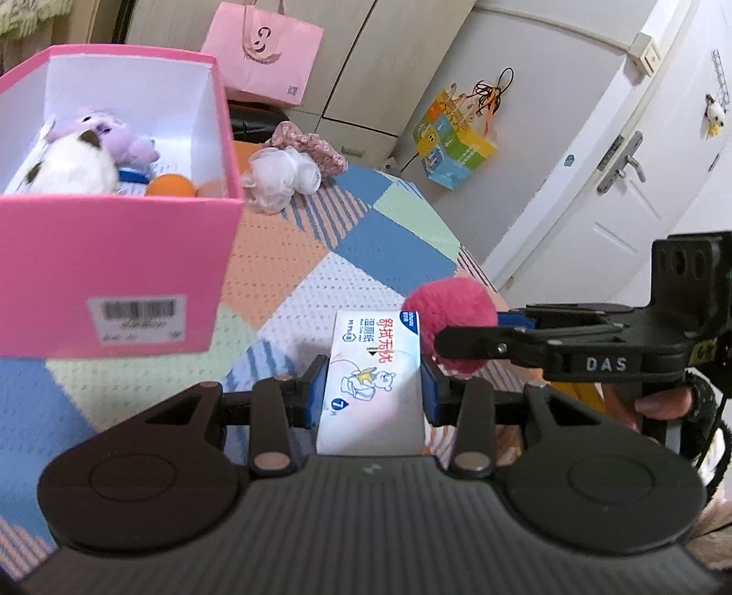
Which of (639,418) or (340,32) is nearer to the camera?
(639,418)

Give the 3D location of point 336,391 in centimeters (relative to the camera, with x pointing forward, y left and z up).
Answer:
(12.7, 1.3, -4.2)

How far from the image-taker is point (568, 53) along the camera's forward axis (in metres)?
0.653

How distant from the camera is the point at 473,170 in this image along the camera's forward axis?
3.054 feet

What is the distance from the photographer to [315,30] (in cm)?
76.6

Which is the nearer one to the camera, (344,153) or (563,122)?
(563,122)

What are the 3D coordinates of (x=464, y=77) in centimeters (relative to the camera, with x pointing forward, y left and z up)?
(100.9, -32.9, 71.2)

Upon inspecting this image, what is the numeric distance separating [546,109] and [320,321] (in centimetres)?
85.4

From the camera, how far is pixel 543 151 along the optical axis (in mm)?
754

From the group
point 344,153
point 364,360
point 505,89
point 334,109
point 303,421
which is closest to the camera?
point 303,421

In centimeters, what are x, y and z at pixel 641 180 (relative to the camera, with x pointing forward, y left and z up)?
(72.3, -78.4, 29.4)

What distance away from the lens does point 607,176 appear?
2.427 feet

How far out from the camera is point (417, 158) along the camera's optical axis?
1.218m

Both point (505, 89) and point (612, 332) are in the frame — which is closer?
point (612, 332)

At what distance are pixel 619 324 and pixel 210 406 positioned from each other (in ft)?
0.642

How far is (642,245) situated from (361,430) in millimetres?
1524

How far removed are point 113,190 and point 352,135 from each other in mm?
1137

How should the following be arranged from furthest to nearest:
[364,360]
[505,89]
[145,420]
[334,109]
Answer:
1. [334,109]
2. [505,89]
3. [364,360]
4. [145,420]

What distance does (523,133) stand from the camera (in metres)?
0.806

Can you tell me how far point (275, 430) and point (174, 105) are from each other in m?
0.371

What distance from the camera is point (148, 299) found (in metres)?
0.130

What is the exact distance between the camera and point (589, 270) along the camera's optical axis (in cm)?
109.2
